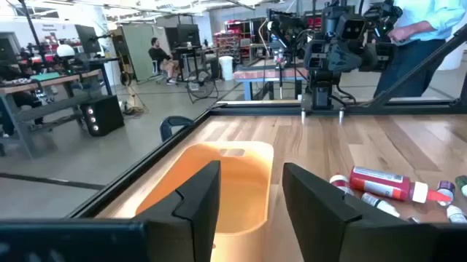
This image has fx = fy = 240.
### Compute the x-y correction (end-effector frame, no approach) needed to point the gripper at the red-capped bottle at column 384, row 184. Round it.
Shift it 8 inches to the right and 5 inches down.

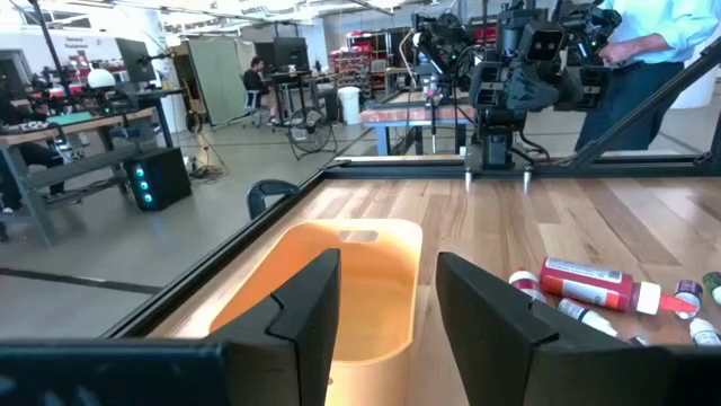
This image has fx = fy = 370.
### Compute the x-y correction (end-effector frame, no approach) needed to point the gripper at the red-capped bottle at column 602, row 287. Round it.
Shift it 8 inches to the right and 5 inches down.

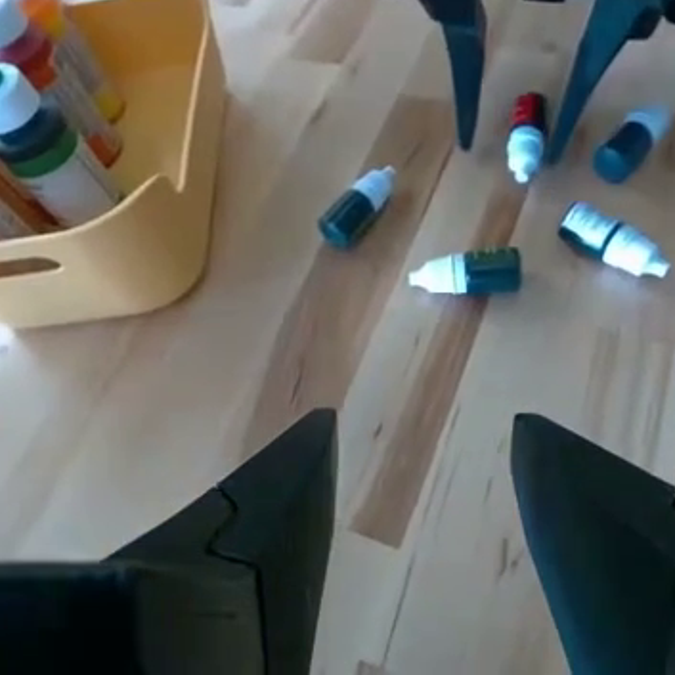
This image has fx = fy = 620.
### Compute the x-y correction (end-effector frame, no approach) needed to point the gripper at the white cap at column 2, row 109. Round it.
Shift it 7 inches to the left and 2 inches up.

